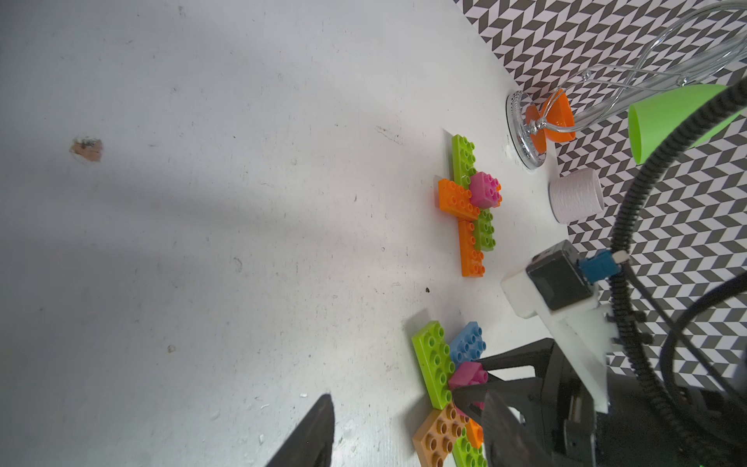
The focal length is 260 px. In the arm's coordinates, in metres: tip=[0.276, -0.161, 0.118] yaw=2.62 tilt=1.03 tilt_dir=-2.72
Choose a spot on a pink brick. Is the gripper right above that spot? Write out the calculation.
Pink brick: pixel (469, 374)
Where the gripper would land: (284, 370)
Offset right in the picture ≈ 0.149 m
Offset up in the picture ≈ -0.011 m
Picture right, in the arm's axes = (cos(yaw), sin(yaw)) = (cos(2.62), sin(2.62)) = (-0.867, 0.498)
Picture up, in the arm's axes = (-sin(yaw), cos(yaw)) = (-0.498, -0.867)
Move = offset right × picture right + offset up × picture up = 0.149 × (-0.867, 0.498) + (-0.011) × (-0.498, -0.867) = (-0.124, 0.084) m
Goal = tip + move = (0.276, -0.161) + (-0.124, 0.084) = (0.152, -0.077) m
Length of the move = √((-0.124)² + 0.084²) = 0.150 m
Lined up (within 0.02 m)? 0.150 ≥ 0.02, so no
